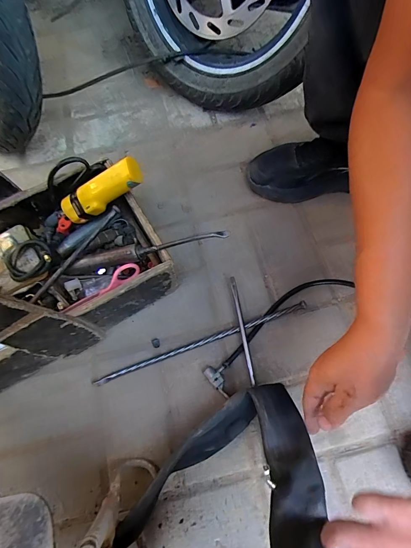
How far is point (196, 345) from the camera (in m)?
0.46
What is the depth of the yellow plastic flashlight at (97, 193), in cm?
45.4
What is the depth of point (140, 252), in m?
0.42
